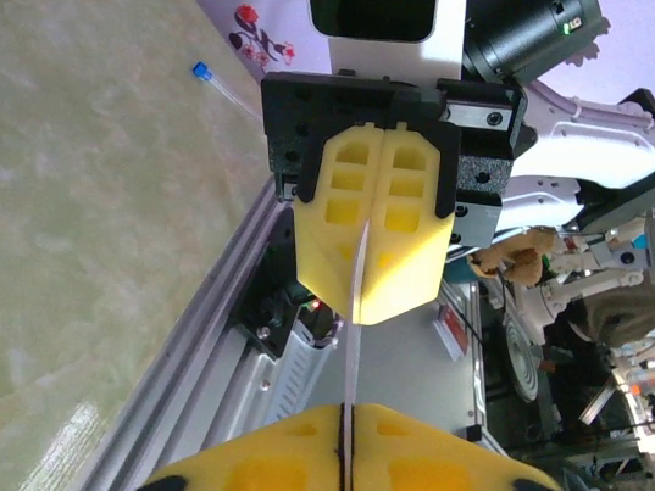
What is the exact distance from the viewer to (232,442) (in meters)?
0.07

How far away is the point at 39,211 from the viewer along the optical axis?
34.8cm

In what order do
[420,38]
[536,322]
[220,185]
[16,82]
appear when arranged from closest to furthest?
1. [420,38]
2. [16,82]
3. [220,185]
4. [536,322]

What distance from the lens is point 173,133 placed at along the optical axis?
1.632 ft

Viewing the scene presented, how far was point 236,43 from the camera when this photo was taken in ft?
2.36

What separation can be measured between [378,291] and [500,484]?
0.08m

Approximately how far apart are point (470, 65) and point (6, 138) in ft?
1.06

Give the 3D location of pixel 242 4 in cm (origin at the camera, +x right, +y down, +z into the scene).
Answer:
(-12.1, -34.3, 68.3)

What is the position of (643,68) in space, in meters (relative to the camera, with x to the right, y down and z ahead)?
(0.434, -0.243, 0.640)

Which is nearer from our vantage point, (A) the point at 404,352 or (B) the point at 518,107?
(B) the point at 518,107

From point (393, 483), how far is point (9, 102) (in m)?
0.41

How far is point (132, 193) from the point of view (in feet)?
1.39

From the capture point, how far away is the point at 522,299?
1.32 metres

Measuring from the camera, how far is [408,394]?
685 millimetres

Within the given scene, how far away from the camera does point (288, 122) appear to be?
0.19 m

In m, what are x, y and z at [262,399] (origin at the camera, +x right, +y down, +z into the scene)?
(-0.061, 0.145, 0.452)

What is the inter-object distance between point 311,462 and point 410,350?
70.4 cm

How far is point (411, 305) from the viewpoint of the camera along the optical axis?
151 mm

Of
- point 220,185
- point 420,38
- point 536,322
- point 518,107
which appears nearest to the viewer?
point 420,38

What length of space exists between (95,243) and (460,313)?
77.9cm

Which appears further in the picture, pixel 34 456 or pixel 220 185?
pixel 220 185

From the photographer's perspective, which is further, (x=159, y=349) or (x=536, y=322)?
(x=536, y=322)

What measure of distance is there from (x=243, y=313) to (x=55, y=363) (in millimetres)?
178
